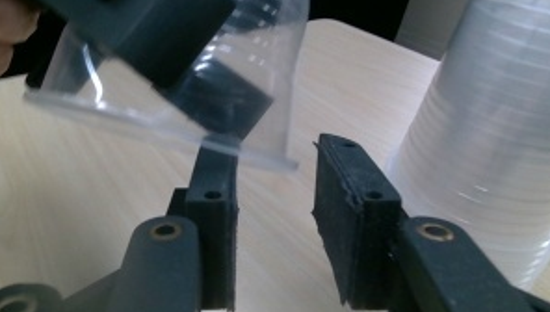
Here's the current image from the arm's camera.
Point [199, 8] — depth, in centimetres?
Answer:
7.8
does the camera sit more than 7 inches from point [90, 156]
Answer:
Yes
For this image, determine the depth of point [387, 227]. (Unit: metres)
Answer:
0.082
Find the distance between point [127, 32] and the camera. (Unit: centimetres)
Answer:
7.3
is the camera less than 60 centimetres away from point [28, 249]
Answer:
Yes
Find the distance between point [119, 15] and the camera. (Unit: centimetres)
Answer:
7.4
